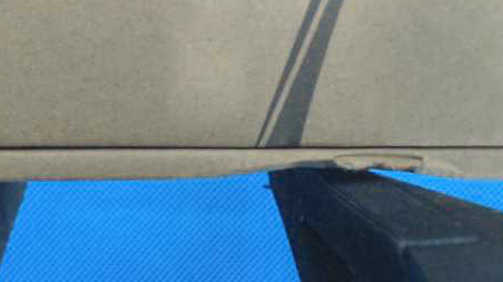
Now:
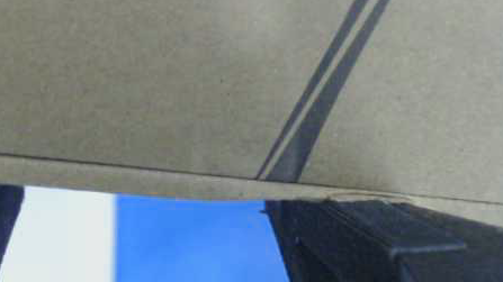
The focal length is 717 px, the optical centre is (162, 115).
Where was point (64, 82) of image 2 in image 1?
moved
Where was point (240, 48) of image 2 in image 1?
moved
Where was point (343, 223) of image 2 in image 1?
on the gripper
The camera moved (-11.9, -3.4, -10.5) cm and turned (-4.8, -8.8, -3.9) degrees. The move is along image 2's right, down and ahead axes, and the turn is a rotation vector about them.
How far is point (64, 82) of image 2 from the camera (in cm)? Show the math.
Same point in image 1: it moved, so can't triangulate
Estimated depth ≈ 11.8 cm
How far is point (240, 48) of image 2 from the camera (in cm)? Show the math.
Same point in image 1: it moved, so can't triangulate
Estimated depth ≈ 11.7 cm
